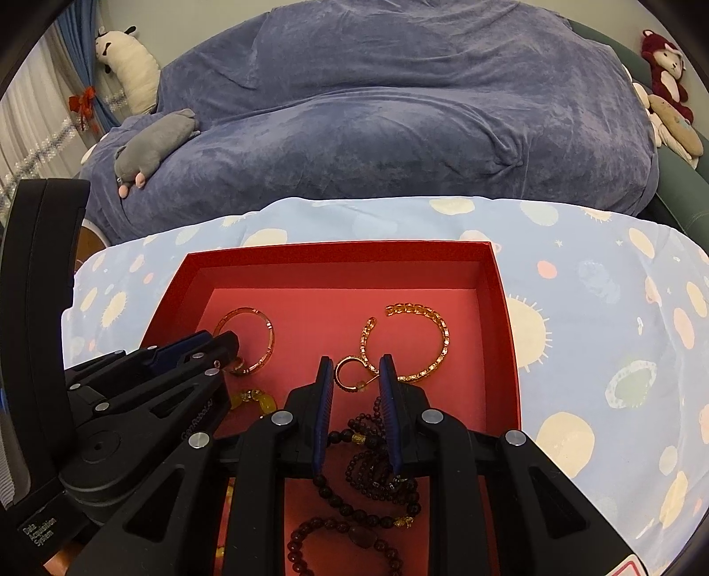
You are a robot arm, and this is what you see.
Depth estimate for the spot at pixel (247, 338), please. 8.0 inches
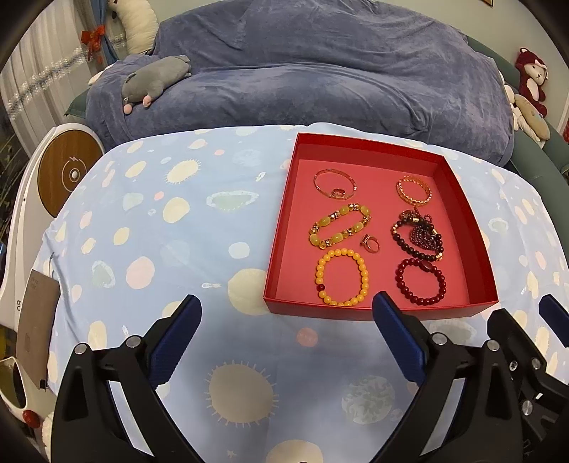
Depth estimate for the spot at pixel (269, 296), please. 7.2 inches
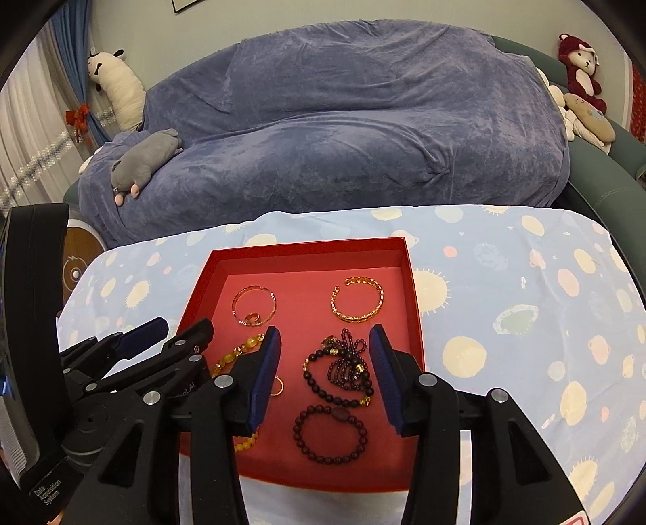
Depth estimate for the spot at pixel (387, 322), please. 9.9 inches
